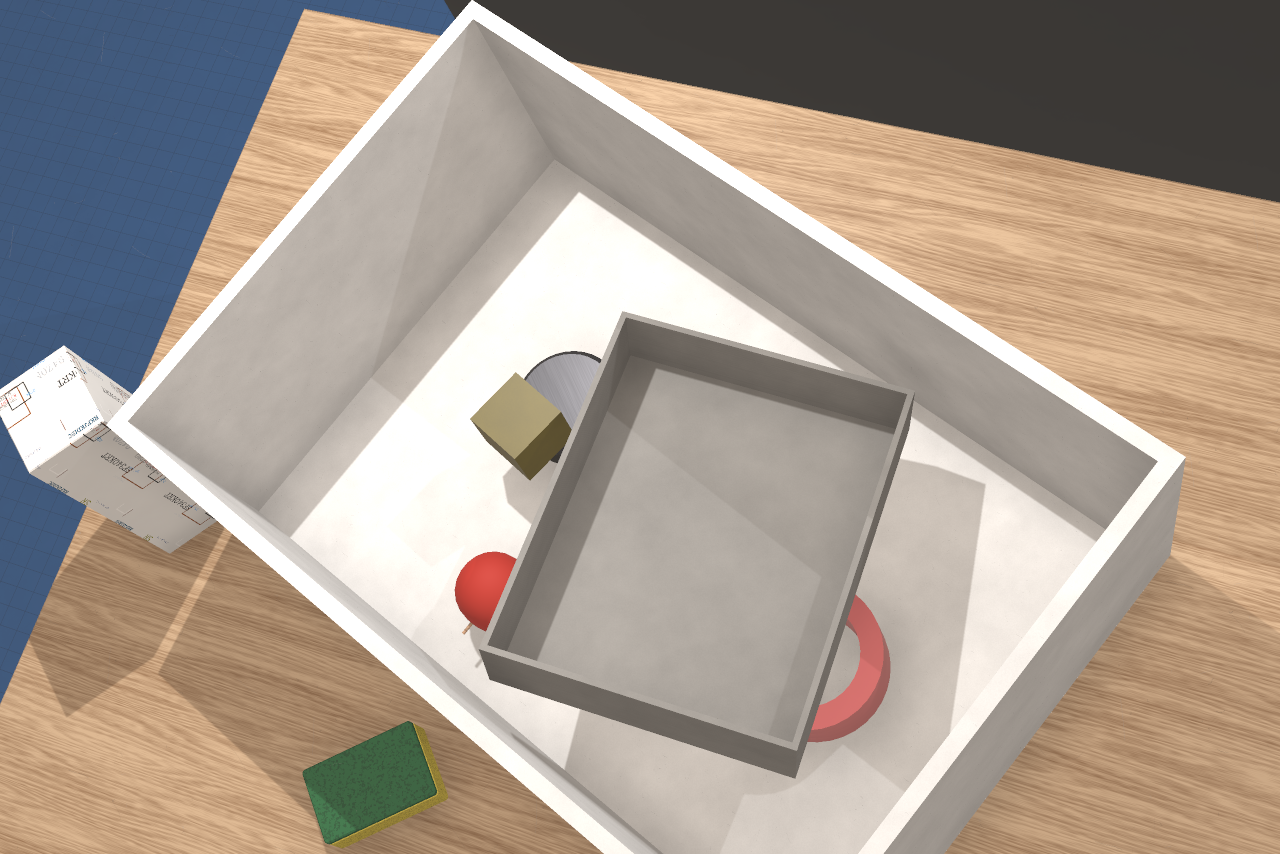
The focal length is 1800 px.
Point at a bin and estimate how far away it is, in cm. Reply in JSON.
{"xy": [701, 542], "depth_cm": 127.2}
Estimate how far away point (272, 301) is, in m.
1.306
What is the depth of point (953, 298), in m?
1.381
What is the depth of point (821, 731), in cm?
125.2
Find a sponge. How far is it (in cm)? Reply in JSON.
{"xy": [374, 785], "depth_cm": 132.3}
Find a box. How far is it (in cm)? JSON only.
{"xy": [97, 451], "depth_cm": 129.2}
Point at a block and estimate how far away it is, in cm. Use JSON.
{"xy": [522, 426], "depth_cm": 133.0}
